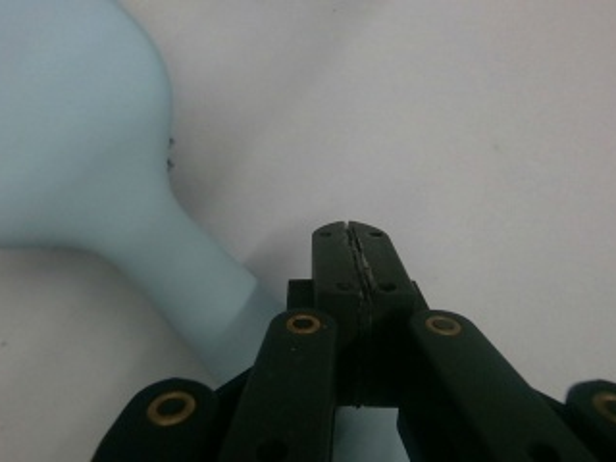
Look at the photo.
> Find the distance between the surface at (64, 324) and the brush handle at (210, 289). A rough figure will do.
0.06 m
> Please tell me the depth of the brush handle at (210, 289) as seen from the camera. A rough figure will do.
0.10 m
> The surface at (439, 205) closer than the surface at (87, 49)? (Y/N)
N
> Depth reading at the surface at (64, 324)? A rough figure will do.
0.12 m
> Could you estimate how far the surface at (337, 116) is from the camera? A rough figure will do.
0.14 m
